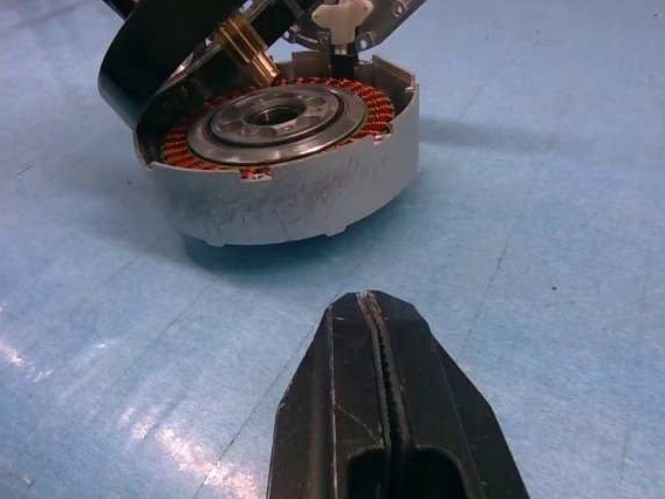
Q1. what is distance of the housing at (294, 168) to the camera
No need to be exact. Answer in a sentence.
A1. The depth of the housing at (294, 168) is 12 centimeters.

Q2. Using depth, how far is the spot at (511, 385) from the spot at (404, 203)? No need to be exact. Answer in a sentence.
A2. The real-world distance between the spot at (511, 385) and the spot at (404, 203) is approximately 8 centimeters.

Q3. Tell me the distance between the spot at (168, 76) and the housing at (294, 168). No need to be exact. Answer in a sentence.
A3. The distance from the spot at (168, 76) to the housing at (294, 168) is 4 centimeters.

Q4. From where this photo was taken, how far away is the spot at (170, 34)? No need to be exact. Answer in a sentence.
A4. The distance between the lens and the spot at (170, 34) is 12 centimeters.

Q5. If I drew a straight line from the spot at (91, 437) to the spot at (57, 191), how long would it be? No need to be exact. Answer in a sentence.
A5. The distance of the spot at (91, 437) from the spot at (57, 191) is about 13 centimeters.

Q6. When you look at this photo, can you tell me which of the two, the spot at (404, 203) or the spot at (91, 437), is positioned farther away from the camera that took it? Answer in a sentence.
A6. Measured from the camera, the farther of the spot at (404, 203) and the spot at (91, 437) is the spot at (404, 203).

